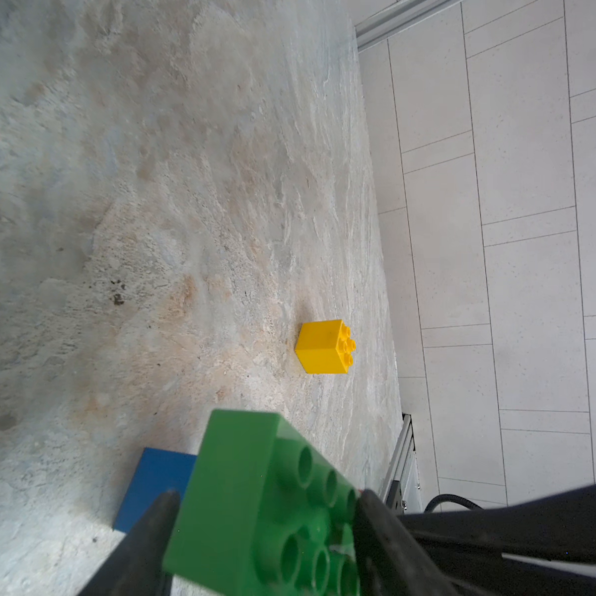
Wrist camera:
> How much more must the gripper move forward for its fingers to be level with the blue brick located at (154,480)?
about 3 centimetres
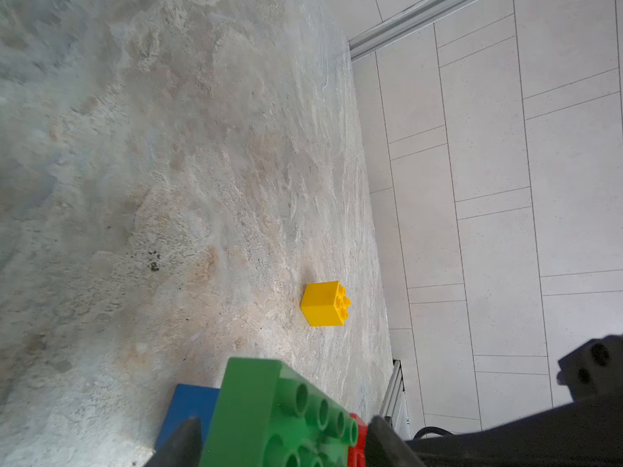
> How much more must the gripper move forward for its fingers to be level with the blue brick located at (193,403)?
about 4 centimetres
